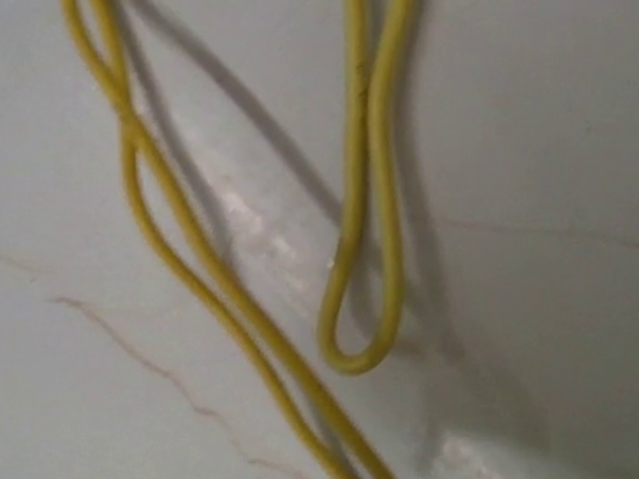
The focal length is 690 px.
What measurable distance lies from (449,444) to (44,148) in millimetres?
88

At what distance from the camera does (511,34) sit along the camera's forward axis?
9.6cm

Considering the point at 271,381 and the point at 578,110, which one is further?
the point at 271,381

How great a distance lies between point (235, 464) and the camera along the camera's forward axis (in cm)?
12.5

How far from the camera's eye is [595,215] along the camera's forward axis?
0.319 feet

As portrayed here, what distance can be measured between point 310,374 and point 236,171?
36 millimetres

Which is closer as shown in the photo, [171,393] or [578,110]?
[578,110]

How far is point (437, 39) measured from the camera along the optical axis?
0.10 m

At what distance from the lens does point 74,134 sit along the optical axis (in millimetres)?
122

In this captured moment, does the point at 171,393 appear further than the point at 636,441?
Yes

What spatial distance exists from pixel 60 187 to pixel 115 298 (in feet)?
0.07

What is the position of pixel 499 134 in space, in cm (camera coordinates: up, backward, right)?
(1.4, -9.9, 2.5)

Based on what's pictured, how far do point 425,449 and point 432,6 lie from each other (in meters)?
0.07

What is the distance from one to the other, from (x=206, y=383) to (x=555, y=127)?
72 millimetres

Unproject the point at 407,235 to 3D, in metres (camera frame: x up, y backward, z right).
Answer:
(0.001, -0.106, 0.013)

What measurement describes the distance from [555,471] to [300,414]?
1.64 inches

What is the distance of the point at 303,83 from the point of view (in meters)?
0.11

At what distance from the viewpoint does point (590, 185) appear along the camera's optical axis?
9.7cm

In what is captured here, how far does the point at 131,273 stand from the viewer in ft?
0.41

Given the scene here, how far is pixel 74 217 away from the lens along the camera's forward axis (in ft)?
0.41

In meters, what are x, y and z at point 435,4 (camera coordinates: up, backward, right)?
(0.032, -0.099, 0.016)
